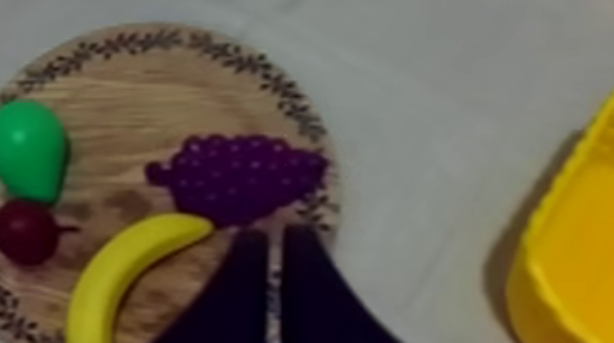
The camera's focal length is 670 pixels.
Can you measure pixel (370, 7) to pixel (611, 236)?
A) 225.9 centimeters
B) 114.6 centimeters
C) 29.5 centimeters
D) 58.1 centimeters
C) 29.5 centimeters
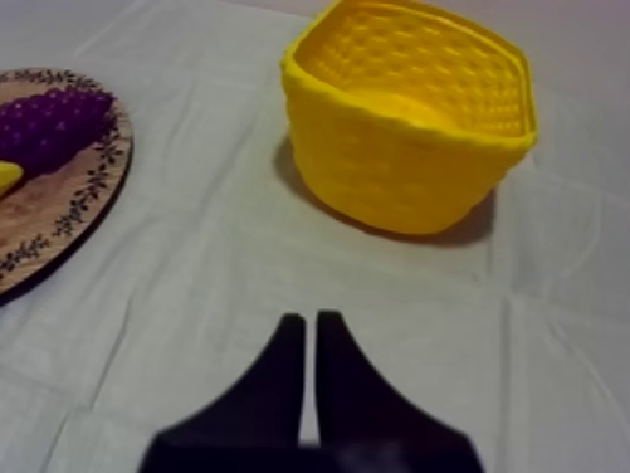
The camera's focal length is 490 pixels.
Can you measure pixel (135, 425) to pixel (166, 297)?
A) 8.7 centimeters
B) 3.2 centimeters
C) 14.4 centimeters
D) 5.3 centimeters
A) 8.7 centimeters
